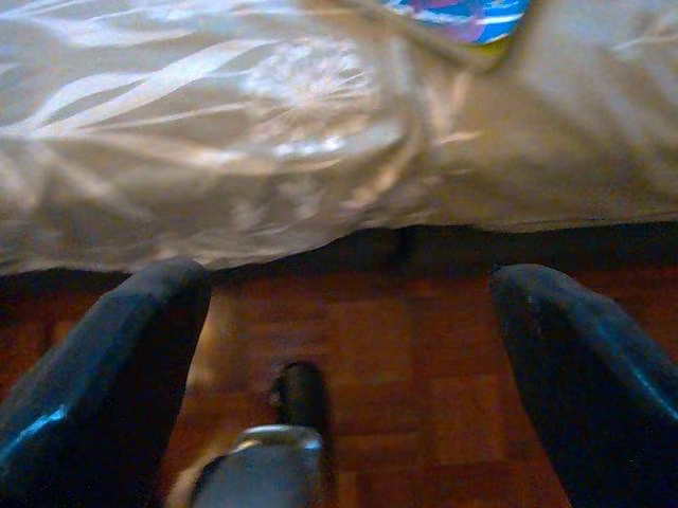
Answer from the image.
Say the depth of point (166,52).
It's roughly 26.5 cm from the lens.
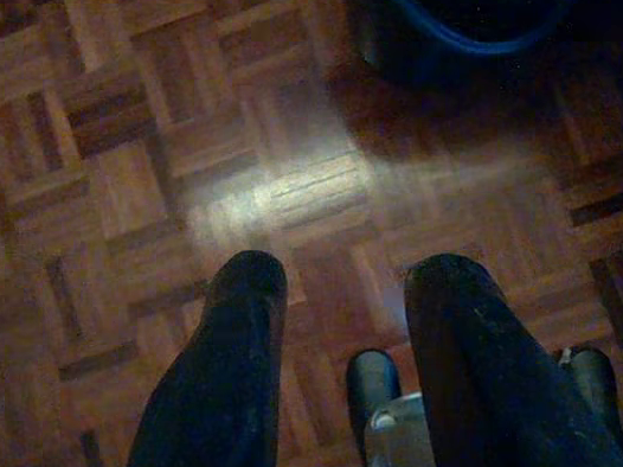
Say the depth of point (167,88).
It's roughly 71.2 cm from the lens.
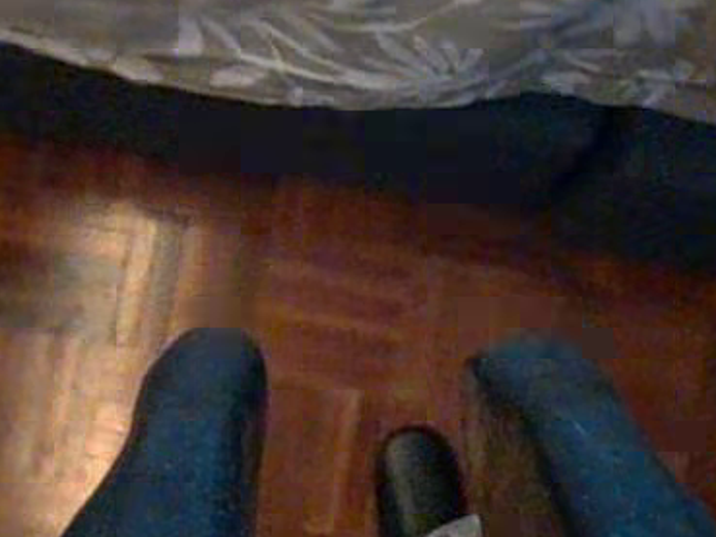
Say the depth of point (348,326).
It's roughly 69.5 cm from the lens.
